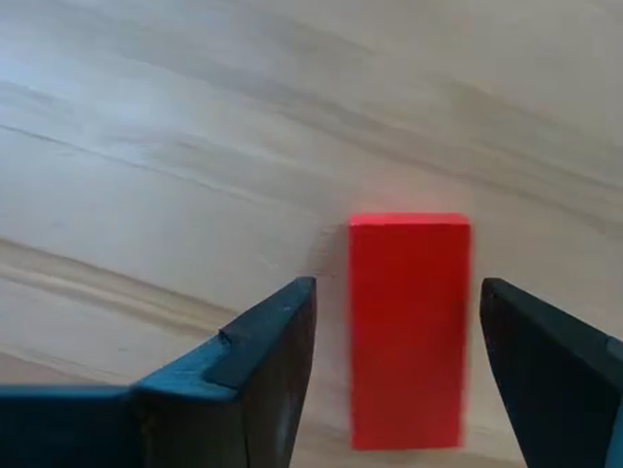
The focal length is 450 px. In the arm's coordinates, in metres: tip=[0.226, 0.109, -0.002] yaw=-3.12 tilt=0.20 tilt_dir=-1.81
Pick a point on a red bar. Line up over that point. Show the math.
Red bar: at (405, 325)
Where the gripper would land: (403, 293)
Gap right in the image ≈ 0.001 m
Gap up in the image ≈ -0.008 m
Image right, in the arm's axes = (cos(yaw), sin(yaw)) = (cos(-3.12), sin(-3.12)) = (-1.000, -0.022)
Image up, in the arm's axes = (-sin(yaw), cos(yaw)) = (0.022, -1.000)
Move = gap right * image right + gap up * image up = 0.001 * (-1.000, -0.022) + (-0.008) * (0.022, -1.000) = (-0.001, 0.008) m
New position = tip + move = (0.226, 0.109) + (-0.001, 0.008) = (0.225, 0.117) m
Length of the move = sqrt((-0.001)^2 + 0.008^2) = 0.008 m
Already lined up (within 0.02 m)? 0.008 < 0.02, so yes
